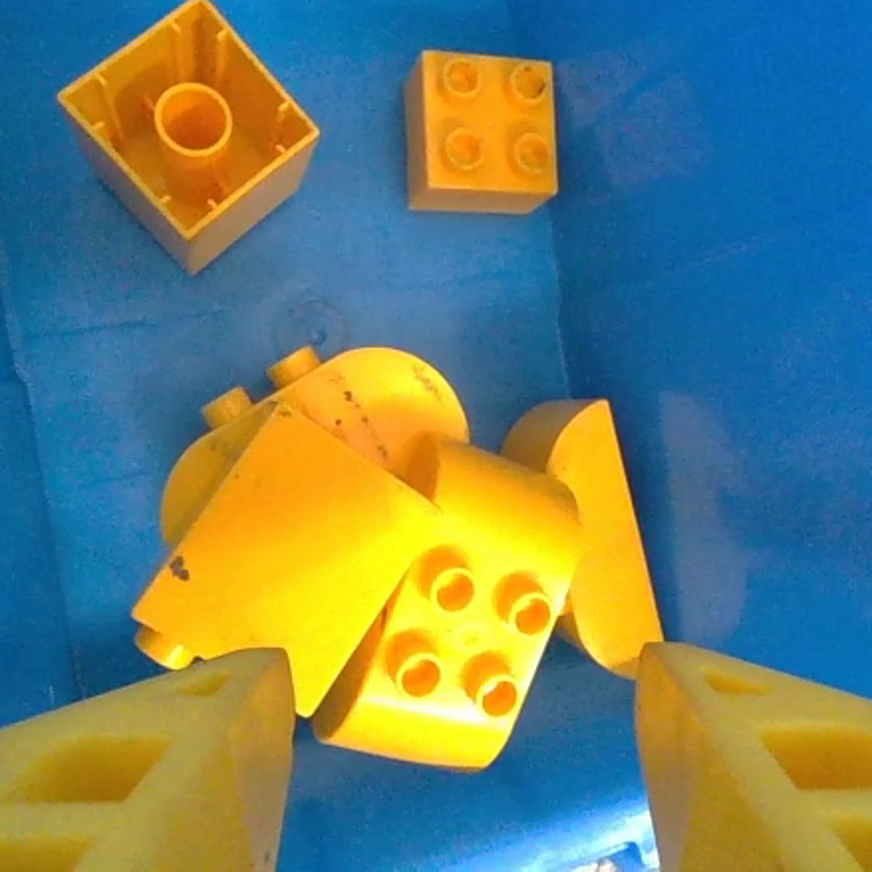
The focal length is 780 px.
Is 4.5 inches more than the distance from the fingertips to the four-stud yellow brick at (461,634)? yes
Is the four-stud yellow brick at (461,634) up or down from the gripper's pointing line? down
